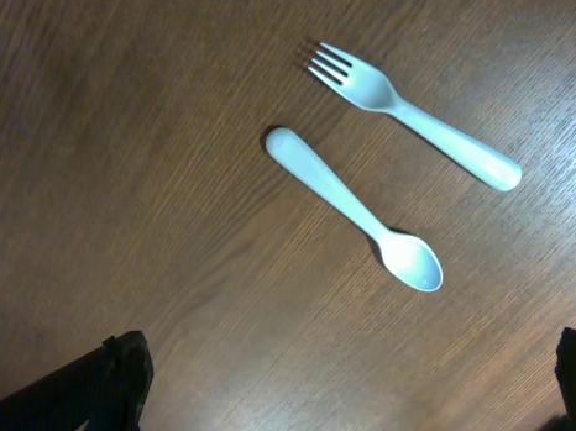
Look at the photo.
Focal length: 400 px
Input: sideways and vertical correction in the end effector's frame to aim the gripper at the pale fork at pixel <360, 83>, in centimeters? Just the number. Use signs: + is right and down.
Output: [0.9, -3.8]
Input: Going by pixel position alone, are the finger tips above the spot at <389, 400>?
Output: yes
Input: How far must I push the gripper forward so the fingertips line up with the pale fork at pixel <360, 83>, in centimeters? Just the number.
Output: 18.9
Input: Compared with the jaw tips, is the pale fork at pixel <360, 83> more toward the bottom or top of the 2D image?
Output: top
